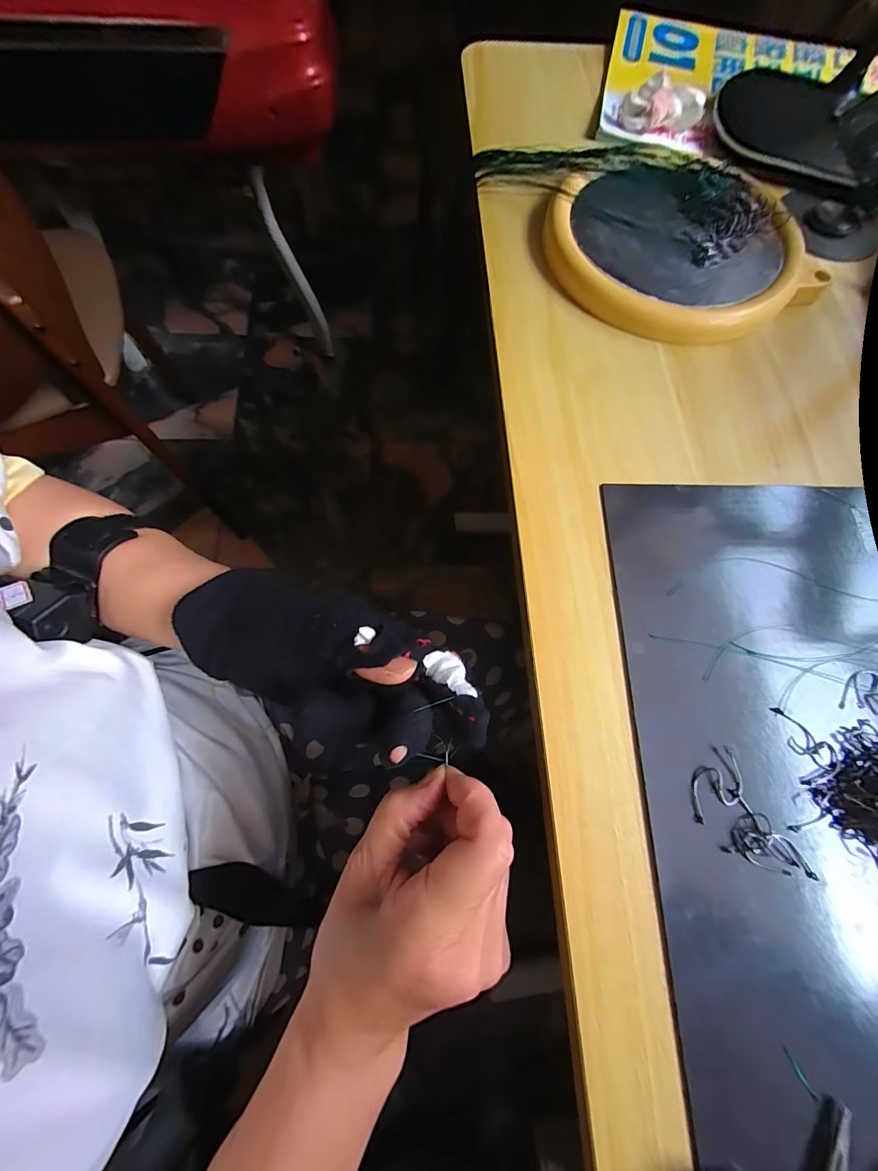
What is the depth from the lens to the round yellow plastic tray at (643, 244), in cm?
29.2
